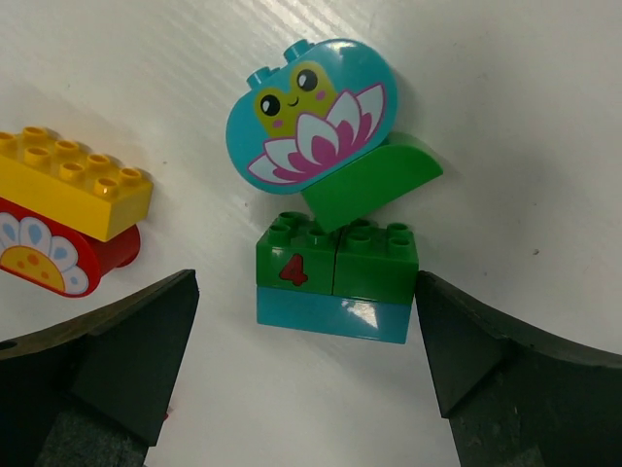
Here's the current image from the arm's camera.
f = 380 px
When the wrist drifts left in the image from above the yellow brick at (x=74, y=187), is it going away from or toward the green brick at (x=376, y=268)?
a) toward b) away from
b)
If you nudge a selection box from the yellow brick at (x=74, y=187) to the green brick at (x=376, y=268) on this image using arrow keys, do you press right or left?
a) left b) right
b)
